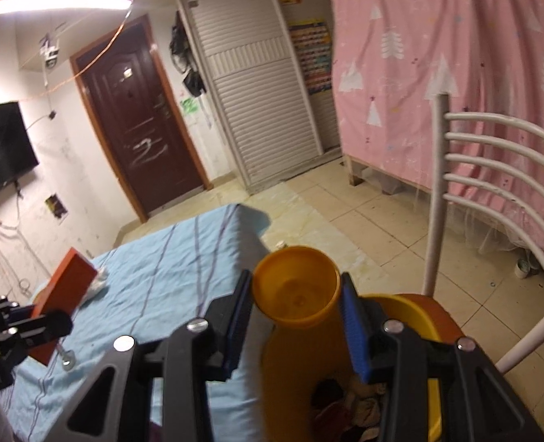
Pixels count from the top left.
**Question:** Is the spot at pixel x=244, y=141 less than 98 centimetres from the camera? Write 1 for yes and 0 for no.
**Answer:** 0

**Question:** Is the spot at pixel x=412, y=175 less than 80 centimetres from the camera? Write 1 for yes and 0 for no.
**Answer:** 0

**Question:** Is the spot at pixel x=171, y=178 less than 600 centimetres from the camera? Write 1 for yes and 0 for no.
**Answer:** 1

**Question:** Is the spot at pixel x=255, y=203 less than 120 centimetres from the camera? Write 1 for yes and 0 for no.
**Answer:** 0

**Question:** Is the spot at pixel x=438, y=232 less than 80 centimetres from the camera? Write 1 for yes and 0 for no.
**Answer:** 1

